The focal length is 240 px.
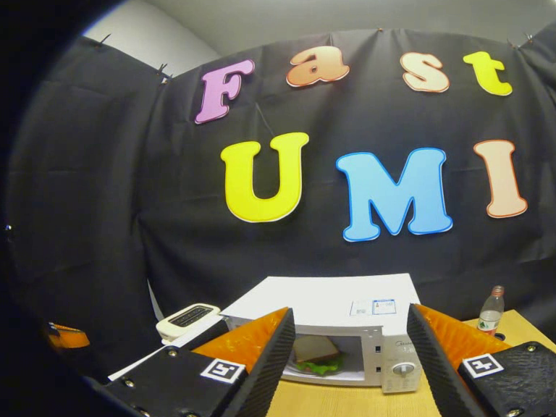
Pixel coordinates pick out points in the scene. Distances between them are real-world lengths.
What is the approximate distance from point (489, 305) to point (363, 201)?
496mm

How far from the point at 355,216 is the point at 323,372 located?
500 millimetres

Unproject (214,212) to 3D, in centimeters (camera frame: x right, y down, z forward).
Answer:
(-22.6, 1.5, 79.8)

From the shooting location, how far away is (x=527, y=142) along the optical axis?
1.351ft

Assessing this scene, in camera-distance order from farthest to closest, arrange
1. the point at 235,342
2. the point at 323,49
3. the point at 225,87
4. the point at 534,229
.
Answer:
the point at 225,87, the point at 323,49, the point at 534,229, the point at 235,342

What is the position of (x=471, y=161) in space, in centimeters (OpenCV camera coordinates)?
(59.2, -18.1, 52.5)

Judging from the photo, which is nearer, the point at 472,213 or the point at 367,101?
the point at 472,213

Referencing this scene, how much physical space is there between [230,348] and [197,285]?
837 millimetres

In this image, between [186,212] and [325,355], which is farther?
[186,212]

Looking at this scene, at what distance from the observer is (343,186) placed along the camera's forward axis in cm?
66.7

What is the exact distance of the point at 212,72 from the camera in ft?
2.767

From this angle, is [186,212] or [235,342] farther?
[186,212]

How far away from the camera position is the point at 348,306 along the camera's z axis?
404 millimetres

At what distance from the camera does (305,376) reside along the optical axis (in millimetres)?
408

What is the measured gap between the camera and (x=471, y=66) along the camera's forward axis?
1.608 ft

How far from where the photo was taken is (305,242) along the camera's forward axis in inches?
27.63

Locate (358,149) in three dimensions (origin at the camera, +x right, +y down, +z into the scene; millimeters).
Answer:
(238, -207, 654)

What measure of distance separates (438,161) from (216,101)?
0.850 metres

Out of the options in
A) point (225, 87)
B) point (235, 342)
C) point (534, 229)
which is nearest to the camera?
point (235, 342)

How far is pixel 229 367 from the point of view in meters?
0.072

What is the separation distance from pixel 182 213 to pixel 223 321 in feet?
1.781

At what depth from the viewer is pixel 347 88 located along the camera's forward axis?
2.173ft

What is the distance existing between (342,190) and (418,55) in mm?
684
